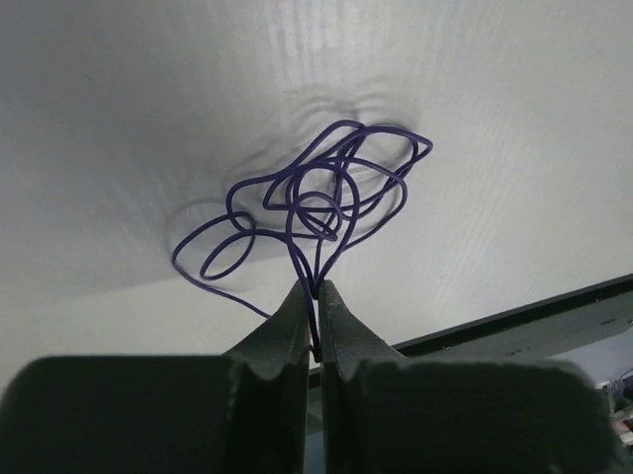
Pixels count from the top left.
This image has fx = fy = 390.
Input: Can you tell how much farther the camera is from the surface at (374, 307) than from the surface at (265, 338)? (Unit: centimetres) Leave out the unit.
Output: 13.9
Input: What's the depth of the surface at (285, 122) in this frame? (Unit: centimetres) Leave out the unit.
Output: 11.5
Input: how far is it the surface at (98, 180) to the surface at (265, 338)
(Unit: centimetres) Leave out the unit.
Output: 6.9
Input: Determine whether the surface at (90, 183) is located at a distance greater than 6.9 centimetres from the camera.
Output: Yep
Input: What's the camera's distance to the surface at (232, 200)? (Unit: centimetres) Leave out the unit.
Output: 13.3
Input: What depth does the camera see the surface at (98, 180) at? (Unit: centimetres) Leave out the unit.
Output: 11.2
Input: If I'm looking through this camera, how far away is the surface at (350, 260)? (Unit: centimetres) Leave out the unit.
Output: 18.2
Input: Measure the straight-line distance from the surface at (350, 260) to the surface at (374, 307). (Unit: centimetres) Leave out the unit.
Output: 5.7
